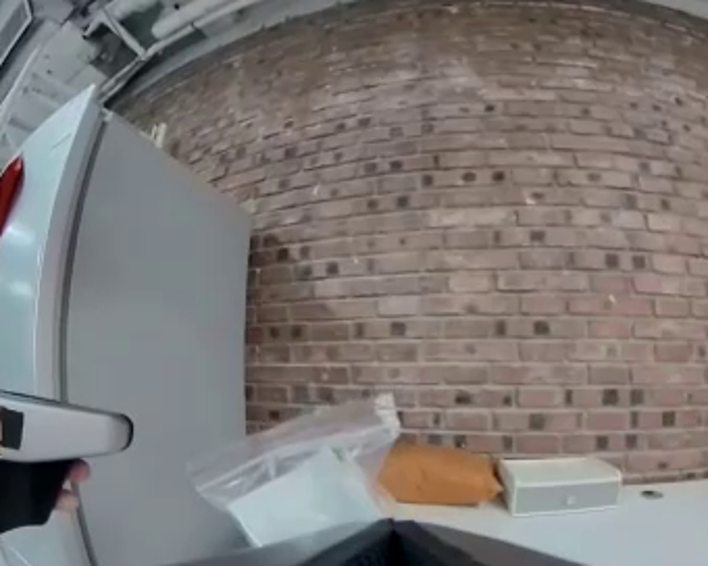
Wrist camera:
distance camera pixel (688, 256)
I need it in inches. The camera is 24.1 in from pixel (688, 256).
distance camera pixel (594, 100)
I need it in inches. The camera is 31.6 in from pixel (594, 100).
distance camera pixel (236, 298)
I need it in inches. The camera is 34.2 in from pixel (236, 298).
distance camera pixel (242, 265)
I need it in inches. The camera is 35.9 in from pixel (242, 265).
